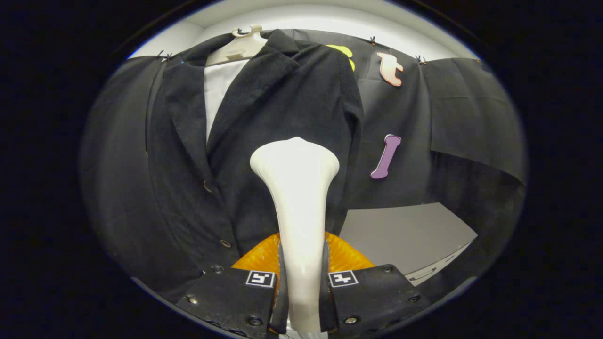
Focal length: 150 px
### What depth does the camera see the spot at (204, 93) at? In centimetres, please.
I'd estimate 16.7 cm.

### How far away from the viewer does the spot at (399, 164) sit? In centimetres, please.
About 82.5 cm from the camera.

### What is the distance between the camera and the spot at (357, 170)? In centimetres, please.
83.5 cm.

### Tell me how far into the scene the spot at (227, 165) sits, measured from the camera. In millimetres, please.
Maybe 189 mm.

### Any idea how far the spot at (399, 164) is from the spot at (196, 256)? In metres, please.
Straight line: 1.063 m.

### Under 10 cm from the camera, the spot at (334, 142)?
Nope.

